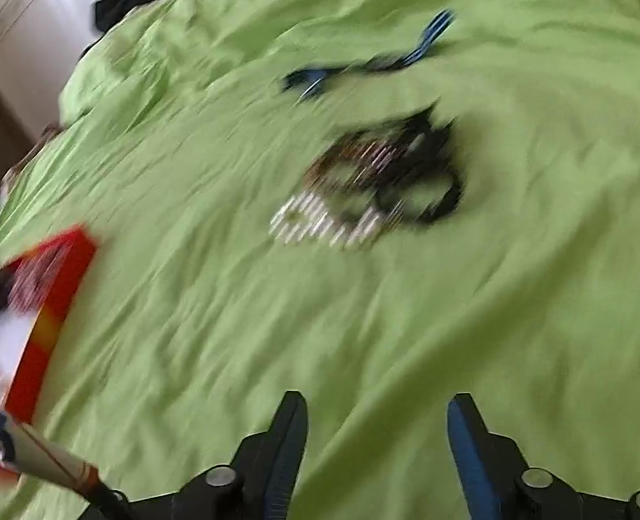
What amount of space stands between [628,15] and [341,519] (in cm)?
49.3

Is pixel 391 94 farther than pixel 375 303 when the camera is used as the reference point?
Yes

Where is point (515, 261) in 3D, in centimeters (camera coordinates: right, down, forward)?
(9.9, -0.1, 18.2)

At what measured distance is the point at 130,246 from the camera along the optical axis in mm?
337

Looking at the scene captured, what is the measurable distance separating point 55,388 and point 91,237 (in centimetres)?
17.6

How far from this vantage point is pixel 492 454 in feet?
0.26

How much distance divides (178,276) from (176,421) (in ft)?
0.37

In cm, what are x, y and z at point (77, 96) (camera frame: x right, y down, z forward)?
(-54.0, -36.5, 68.5)

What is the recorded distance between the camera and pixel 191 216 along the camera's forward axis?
32.0cm

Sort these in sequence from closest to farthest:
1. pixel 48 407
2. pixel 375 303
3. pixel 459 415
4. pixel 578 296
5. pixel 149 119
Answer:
pixel 459 415, pixel 578 296, pixel 375 303, pixel 48 407, pixel 149 119

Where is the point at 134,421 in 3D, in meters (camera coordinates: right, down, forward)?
(-0.116, 0.093, 0.205)

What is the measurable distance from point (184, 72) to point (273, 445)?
25.05 inches

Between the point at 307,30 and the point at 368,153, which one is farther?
the point at 307,30

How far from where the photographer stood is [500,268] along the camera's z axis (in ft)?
0.60

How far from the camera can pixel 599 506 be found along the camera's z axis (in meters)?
0.06

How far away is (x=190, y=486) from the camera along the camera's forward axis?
0.07 meters

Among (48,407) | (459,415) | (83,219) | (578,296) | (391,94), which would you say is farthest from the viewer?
(83,219)

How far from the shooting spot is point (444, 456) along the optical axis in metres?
0.13

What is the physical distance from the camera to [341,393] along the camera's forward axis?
0.17 m

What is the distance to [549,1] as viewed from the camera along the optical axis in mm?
290

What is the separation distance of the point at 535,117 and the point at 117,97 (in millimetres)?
646

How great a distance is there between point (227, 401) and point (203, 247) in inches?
5.15

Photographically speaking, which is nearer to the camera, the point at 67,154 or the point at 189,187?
the point at 189,187
